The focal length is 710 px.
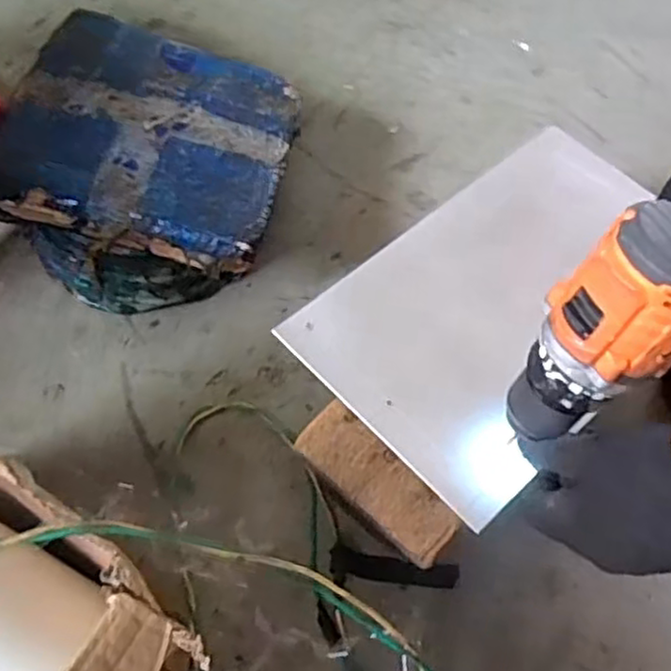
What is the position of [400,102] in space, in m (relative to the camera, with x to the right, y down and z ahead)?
(0.078, -0.277, 0.843)

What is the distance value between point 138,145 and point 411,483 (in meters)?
0.364

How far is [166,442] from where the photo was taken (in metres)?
0.609

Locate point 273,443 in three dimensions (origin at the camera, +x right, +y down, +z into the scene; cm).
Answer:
(-5.3, 9.3, 60.7)

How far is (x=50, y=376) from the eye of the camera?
2.007ft

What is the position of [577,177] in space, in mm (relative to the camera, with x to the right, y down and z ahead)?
(203, -133, 591)

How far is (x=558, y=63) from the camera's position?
0.882 m

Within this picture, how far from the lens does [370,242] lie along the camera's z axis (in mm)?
730

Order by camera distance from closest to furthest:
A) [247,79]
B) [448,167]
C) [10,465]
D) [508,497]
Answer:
[10,465] < [508,497] < [247,79] < [448,167]

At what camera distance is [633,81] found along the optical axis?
0.876 metres

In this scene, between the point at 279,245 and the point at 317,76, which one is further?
the point at 317,76

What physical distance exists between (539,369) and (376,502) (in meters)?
0.154

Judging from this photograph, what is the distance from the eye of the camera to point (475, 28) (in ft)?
3.005

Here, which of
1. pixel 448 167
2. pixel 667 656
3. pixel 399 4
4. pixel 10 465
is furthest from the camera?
pixel 399 4

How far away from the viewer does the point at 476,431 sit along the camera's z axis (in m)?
0.479

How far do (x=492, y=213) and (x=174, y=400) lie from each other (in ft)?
1.044

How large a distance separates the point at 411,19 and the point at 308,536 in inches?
27.10

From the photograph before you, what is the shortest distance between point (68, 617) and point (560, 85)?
79.3 centimetres

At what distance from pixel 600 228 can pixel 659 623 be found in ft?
1.040

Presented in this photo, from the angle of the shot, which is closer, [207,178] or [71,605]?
[71,605]

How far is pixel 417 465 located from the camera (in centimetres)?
45.7

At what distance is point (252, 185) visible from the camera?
610 millimetres

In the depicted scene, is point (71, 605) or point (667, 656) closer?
point (71, 605)
